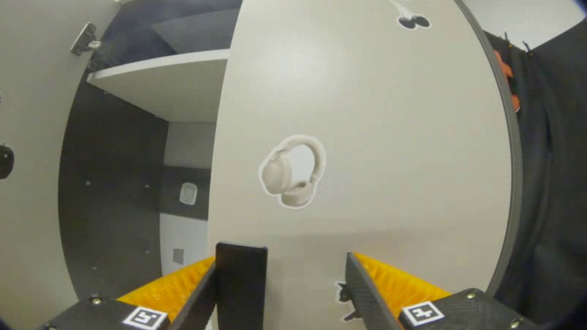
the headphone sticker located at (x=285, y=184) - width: 4 cm.
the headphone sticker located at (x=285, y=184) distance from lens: 16 cm.
